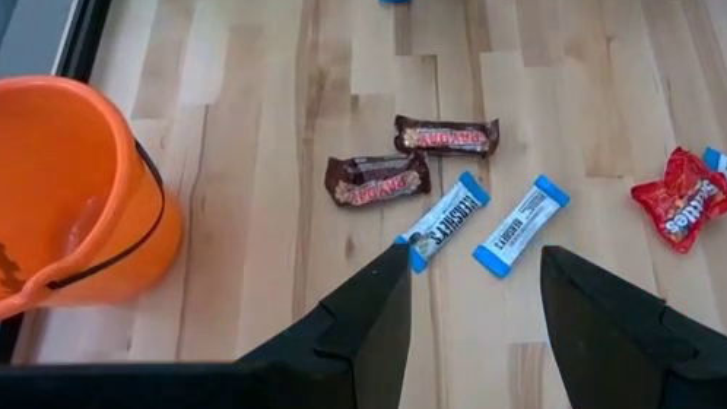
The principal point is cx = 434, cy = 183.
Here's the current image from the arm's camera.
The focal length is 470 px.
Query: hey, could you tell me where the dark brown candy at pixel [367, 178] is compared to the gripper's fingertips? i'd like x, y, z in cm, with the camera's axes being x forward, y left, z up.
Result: (30.8, 7.0, 2.2)
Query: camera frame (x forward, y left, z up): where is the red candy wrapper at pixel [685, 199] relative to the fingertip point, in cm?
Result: (29.0, -20.3, 0.5)
